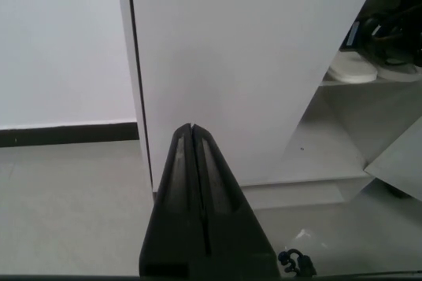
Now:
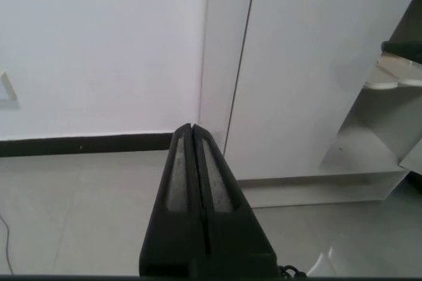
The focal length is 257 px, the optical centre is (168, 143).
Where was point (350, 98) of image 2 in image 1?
[298, 103]
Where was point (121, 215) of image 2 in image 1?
[50, 221]
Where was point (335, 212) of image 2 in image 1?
[293, 218]
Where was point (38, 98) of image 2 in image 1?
out of view
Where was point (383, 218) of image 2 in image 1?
[346, 225]
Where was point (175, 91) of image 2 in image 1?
[109, 78]
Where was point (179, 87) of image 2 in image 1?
[112, 74]
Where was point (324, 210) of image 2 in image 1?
[281, 215]
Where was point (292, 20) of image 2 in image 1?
out of view
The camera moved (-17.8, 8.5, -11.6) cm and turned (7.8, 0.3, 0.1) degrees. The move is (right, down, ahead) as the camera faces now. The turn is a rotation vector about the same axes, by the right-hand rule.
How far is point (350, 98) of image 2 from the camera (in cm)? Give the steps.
Same point in image 1: (298, 103)
Lens distortion: too large to triangulate
Depth by eye ≈ 53.2 cm
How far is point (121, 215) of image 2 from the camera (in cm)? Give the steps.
Same point in image 1: (50, 221)
Lens distortion: small
With the camera's turn undone = (50, 221) rotated by (-7.8, -0.3, -0.1) degrees = (42, 262)
Disparity in x = 42 − 121 = -79 px
Pixels from centre = 42 − 168 = -126 px
Depth = (focal length × move right − pixels from centre × move ahead) / disparity = (257 × (-17.8) − (-126) × (-11.6)) / (-79) = (-4574.6 − 1461.6) / (-79) = -6036.2 / (-79) = 76.4 cm
